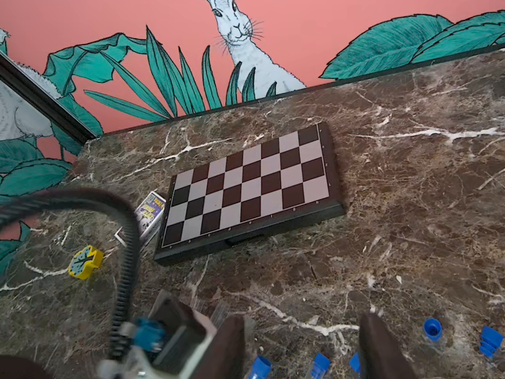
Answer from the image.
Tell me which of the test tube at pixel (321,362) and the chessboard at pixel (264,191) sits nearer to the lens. the test tube
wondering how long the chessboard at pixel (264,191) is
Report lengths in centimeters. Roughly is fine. 27 centimetres
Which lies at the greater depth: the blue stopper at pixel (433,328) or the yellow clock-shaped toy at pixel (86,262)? the yellow clock-shaped toy
